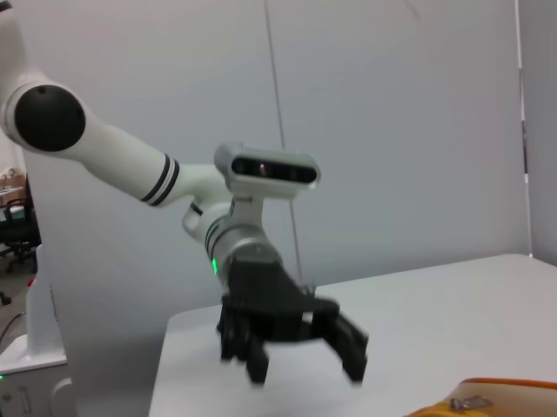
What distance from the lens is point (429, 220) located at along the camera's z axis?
0.906 metres

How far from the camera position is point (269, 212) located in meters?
0.886

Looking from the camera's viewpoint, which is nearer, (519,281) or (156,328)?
(519,281)

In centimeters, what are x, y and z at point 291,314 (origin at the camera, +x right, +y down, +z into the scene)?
(0.6, 8.4, 42.5)

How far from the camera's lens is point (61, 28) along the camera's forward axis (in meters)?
0.798

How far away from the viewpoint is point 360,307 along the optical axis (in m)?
0.741

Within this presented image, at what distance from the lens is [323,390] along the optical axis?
1.753 feet

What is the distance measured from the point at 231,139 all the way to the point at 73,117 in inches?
15.51

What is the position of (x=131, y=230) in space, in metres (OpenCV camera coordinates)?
(-0.245, 0.034, 0.848)

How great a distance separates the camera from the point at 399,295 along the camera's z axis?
0.767 metres

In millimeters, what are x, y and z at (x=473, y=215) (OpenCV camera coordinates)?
(324, 9, 911)

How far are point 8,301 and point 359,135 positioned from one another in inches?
103.41

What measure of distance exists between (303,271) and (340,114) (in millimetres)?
273

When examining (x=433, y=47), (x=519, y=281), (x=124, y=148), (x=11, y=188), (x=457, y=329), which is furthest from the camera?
(x=11, y=188)

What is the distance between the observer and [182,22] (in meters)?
0.821

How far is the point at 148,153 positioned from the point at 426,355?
1.209 ft

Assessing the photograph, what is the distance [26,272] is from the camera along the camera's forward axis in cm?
345.0

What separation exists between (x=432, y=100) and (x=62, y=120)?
60.7cm

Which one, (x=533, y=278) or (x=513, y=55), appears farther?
(x=513, y=55)

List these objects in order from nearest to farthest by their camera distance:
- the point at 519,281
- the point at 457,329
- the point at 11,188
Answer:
the point at 457,329, the point at 519,281, the point at 11,188

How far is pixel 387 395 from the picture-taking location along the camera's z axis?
50.8cm

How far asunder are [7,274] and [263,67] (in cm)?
319.3
